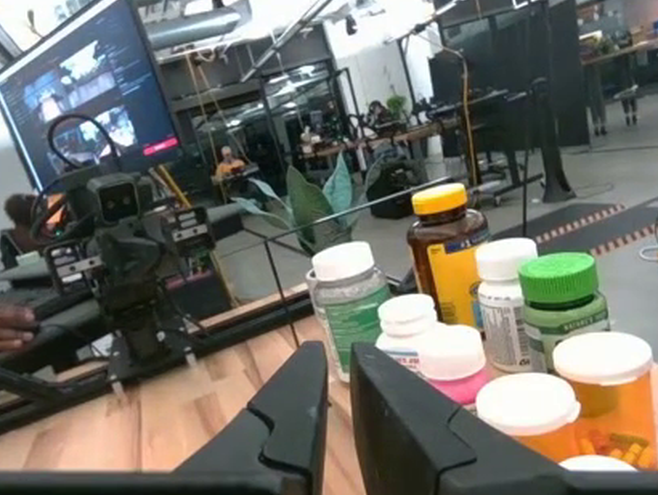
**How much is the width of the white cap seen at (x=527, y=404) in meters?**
It's about 0.043 m across.

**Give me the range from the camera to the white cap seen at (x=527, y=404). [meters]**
0.238 m, roughly.

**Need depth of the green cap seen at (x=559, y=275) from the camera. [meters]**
Its depth is about 0.305 m.

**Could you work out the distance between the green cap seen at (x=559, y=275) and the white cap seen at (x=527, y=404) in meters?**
Roughly 0.102 m in a straight line.

